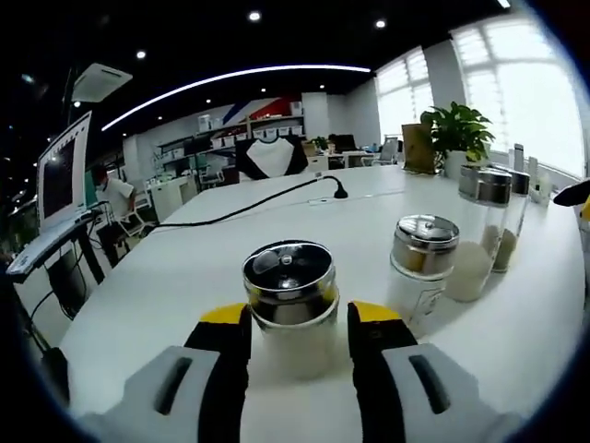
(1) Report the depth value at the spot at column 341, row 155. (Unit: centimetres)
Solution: 275.3cm
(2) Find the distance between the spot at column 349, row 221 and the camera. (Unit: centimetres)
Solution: 34.1cm
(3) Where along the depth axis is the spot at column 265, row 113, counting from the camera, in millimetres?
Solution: 4531mm
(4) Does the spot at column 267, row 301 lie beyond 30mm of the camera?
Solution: yes
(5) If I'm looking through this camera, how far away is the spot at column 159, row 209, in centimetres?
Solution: 253.6cm
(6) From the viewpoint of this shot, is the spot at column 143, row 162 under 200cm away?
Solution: no
